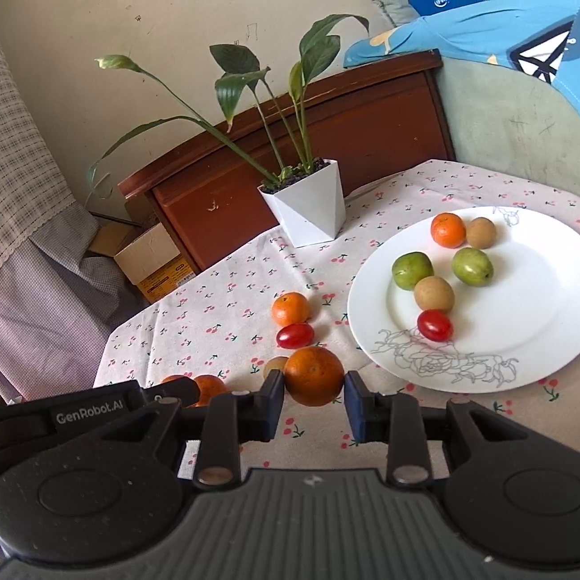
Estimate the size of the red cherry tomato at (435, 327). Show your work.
Physical size ≈ 2.1 cm
Endpoints: (435, 309), (435, 341)
Size in pixels = 341 − 309 = 32 px
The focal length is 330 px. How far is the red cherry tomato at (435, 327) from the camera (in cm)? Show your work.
Depth = focal length × physical size / size in pixels = 330 × 2.1 / 32 = 21.7 cm
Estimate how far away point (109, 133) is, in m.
0.64
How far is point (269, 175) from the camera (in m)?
0.38
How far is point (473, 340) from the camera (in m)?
0.20
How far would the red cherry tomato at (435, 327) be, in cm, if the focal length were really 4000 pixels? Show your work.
Depth = focal length × physical size / size in pixels = 4000 × 2.1 / 32 = 262.5 cm
